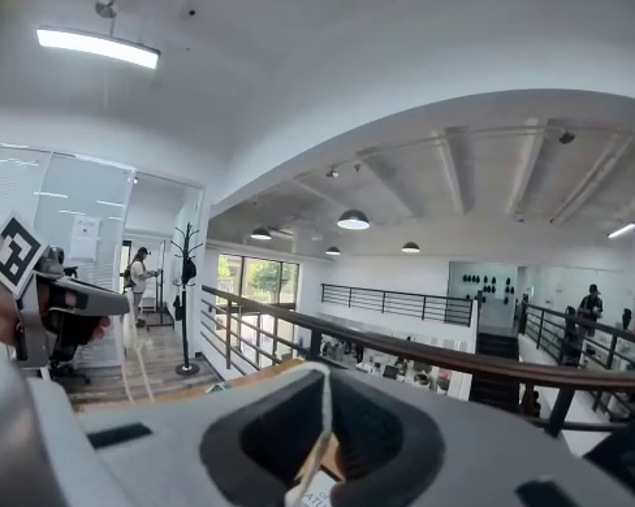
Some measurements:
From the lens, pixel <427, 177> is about 373 cm away.
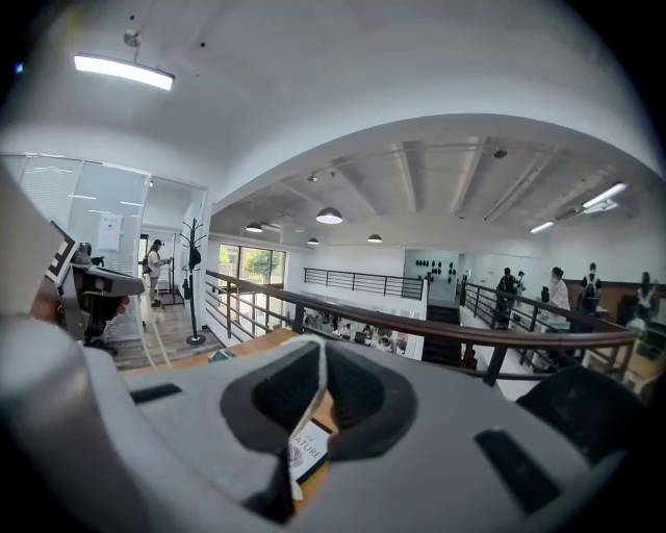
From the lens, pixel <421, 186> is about 377 cm away.
